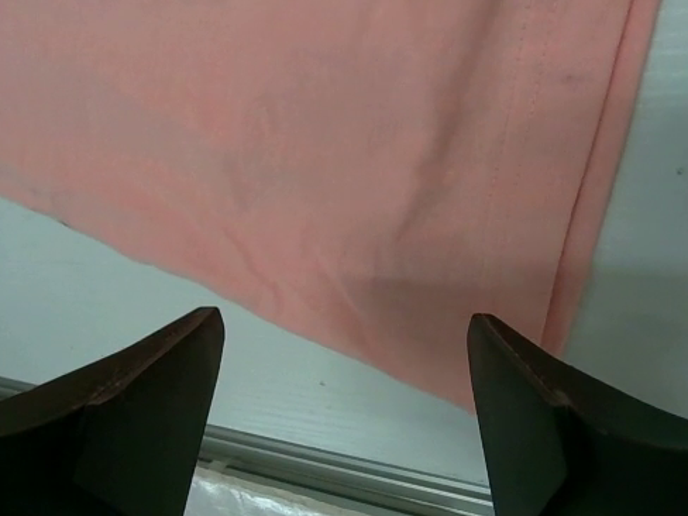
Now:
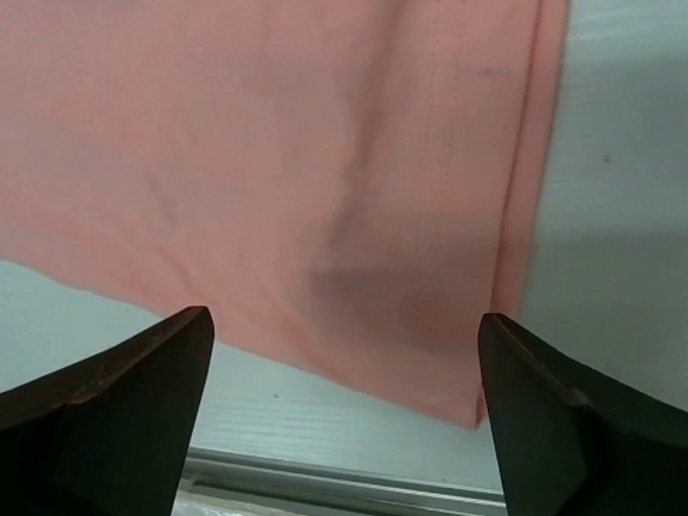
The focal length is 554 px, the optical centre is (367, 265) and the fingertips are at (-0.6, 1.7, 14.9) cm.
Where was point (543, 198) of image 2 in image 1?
[612, 205]
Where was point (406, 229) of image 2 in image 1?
[472, 224]
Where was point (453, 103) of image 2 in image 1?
[532, 106]
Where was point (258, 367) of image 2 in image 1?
[309, 352]
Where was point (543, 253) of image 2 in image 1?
[604, 265]
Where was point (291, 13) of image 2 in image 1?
[386, 12]
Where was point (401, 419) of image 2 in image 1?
[447, 416]
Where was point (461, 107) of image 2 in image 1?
[540, 110]
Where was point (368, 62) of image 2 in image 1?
[456, 62]
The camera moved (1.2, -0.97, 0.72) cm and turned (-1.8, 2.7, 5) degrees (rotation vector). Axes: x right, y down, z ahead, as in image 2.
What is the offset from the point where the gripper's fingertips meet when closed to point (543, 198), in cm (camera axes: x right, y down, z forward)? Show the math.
In image 1: (612, 205)
Lens distortion: small
Without the rotation = (612, 205) rotated by (1.8, -2.7, -5) degrees = (576, 169)
Disparity in x = 576 - 543 = 33 px
Pixels from centre = 576 - 367 = 209 px
Depth = (focal length × move right - pixels from centre × move ahead) / disparity = (554 × 1.2 - 209 × 0.72) / 33 = (664.8 - 150.48) / 33 = 514.32 / 33 = 15.6 cm
Right of the camera = (x - centre x) × depth / focal length = (543 - 367) × 15.6 / 554 = 5.0 cm
Down from the camera = (y - centre y) × depth / focal length = (198 - 265) × 15.6 / 554 = -1.9 cm
From the fingertips = (right, down, depth) - fingertips = (5.0, -1.9, 15.6) - (-0.6, 1.7, 14.9) = (5.6, -3.6, 0.7) cm
Would the fingertips close on that exact spot? no
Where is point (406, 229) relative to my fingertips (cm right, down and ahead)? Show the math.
In image 1: (472, 224)
Lens distortion: small
Without the rotation = (472, 224) rotated by (1.8, -2.7, -5) degrees = (441, 199)
Disparity in x = 441 - 406 = 35 px
Pixels from centre = 441 - 367 = 74 px
Depth = (focal length × move right - pixels from centre × move ahead) / disparity = (554 × 1.2 - 74 × 0.72) / 35 = (664.8 - 53.28) / 35 = 611.52 / 35 = 17.5 cm
Right of the camera = (x - centre x) × depth / focal length = (406 - 367) × 17.5 / 554 = 1.2 cm
Down from the camera = (y - centre y) × depth / focal length = (229 - 265) × 17.5 / 554 = -1.1 cm
From the fingertips = (right, down, depth) - fingertips = (1.2, -1.1, 17.5) - (-0.6, 1.7, 14.9) = (1.8, -2.8, 2.6) cm
Would the fingertips close on that exact spot? no
